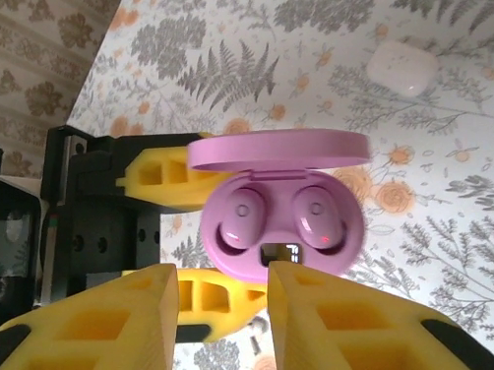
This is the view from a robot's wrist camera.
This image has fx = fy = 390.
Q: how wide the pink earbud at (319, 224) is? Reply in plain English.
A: My estimate is 0.015 meters.
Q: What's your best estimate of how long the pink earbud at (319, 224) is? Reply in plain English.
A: Roughly 0.021 meters.
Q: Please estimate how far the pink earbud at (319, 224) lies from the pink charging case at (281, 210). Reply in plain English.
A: 0.015 meters or so.
